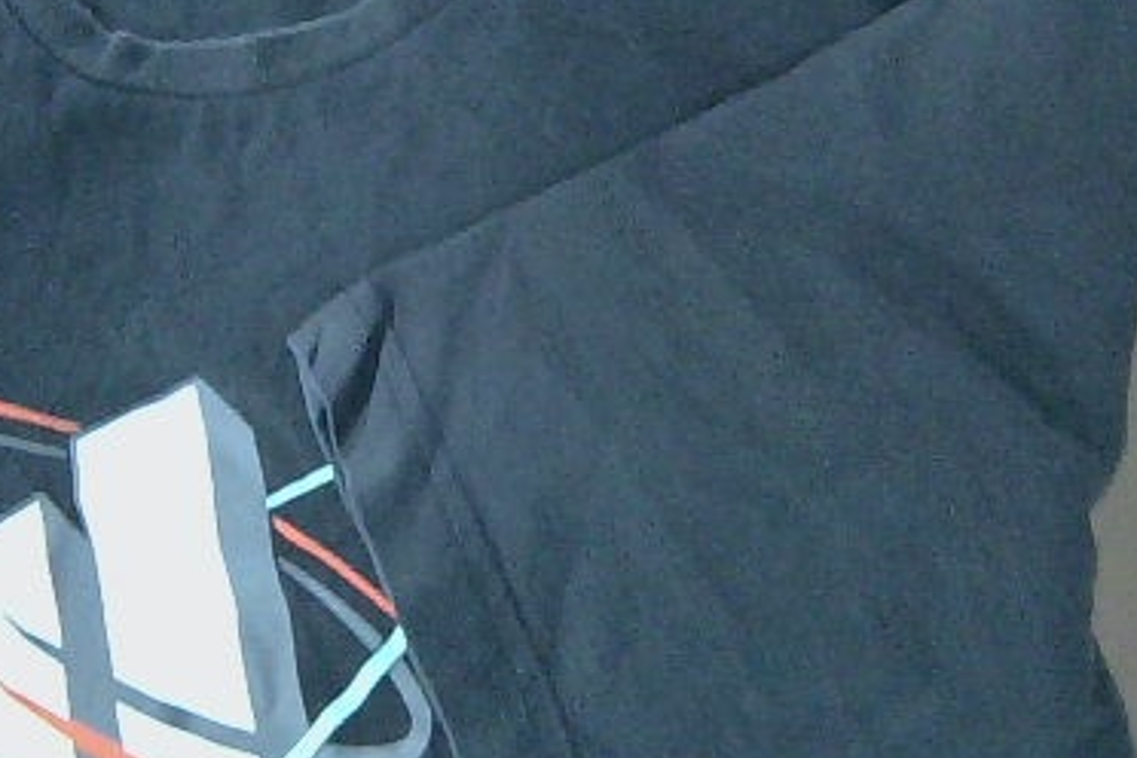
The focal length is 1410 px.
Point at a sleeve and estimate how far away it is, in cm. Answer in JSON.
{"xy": [722, 444], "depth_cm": 29.9}
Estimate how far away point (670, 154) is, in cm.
31.9
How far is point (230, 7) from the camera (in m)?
0.375
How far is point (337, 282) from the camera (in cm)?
34.3
